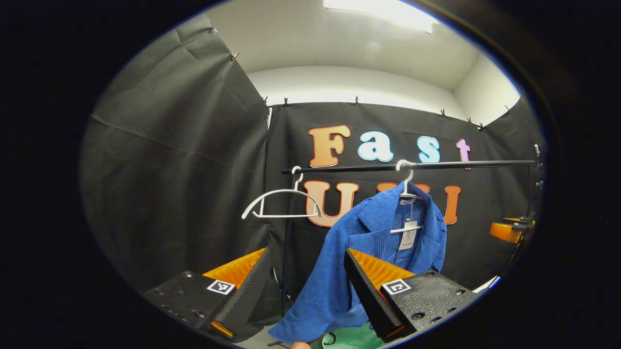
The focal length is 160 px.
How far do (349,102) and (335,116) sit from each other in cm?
21.6

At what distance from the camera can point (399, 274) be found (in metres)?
0.076

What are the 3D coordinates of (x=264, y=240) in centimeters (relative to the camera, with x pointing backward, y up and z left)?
(-85.1, -44.3, 28.0)

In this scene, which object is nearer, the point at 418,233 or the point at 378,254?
the point at 378,254

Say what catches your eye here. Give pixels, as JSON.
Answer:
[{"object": "white hanger", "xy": [406, 194]}]

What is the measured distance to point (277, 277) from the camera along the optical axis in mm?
868

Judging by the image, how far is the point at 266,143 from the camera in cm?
108.6

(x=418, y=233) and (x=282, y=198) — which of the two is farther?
(x=282, y=198)

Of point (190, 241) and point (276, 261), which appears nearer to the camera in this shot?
point (190, 241)

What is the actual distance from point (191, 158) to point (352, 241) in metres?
0.579

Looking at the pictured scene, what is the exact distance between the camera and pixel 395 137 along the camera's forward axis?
36.16 inches

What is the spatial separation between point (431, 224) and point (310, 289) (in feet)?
1.090

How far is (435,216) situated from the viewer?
30.7cm

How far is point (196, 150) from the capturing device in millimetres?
465

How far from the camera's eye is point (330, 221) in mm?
866

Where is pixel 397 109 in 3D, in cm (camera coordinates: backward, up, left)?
(-98.0, 60.3, -69.6)

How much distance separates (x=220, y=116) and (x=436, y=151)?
1337 mm

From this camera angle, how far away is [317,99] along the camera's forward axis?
1191mm
